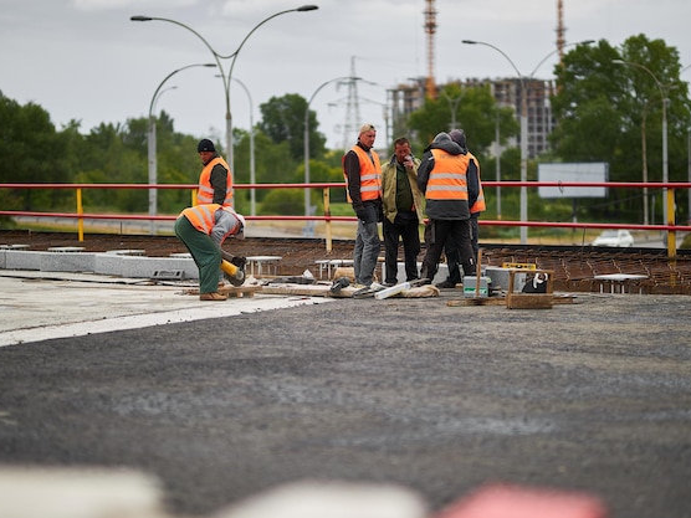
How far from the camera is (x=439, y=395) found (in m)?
7.33

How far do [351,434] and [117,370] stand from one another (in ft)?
8.31

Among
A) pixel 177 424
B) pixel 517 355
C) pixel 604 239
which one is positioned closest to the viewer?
pixel 177 424

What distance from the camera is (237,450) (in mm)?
5870

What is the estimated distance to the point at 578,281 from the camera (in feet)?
49.9

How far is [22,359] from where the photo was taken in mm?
8771

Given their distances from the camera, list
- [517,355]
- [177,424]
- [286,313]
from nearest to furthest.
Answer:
[177,424]
[517,355]
[286,313]

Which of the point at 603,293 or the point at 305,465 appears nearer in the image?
the point at 305,465

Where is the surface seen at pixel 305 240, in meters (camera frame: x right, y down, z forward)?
(-0.75, -0.35, 23.50)

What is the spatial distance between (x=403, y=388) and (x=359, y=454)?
1.81 m

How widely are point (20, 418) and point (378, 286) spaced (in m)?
7.78

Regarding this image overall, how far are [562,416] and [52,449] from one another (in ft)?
8.67

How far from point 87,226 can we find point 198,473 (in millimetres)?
71252

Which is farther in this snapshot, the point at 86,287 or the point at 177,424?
the point at 86,287

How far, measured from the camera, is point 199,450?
587 cm

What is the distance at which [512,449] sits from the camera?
5913mm

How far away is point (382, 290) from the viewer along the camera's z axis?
1399 cm

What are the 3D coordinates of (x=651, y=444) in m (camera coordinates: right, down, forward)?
(1.46, 0.89, 6.02)

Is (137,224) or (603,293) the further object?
(137,224)

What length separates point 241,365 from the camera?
8.49 m

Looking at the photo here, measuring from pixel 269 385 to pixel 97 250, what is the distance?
15.2 metres

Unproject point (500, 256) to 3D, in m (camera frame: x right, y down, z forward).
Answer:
(2.31, -0.04, 18.80)

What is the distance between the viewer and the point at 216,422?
6516 millimetres
